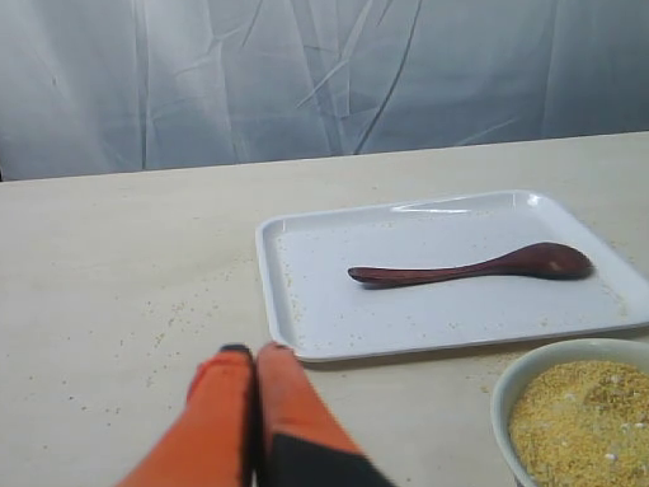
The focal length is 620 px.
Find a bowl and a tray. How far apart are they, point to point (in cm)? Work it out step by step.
Bowl: at (502, 418), depth ~ 32.1 cm
Tray: at (305, 315), depth ~ 46.7 cm
Gap in the image plane ~ 9.2 cm
Depth gap = 46.7 - 32.1 = 14.6 cm
Straight-line distance = sqrt(gap in the image plane**2 + depth gap**2) = sqrt(9.2**2 + 14.6**2) = 17.3 cm
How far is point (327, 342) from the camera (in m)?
0.44
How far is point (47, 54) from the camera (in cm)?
79.4
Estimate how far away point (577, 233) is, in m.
0.52
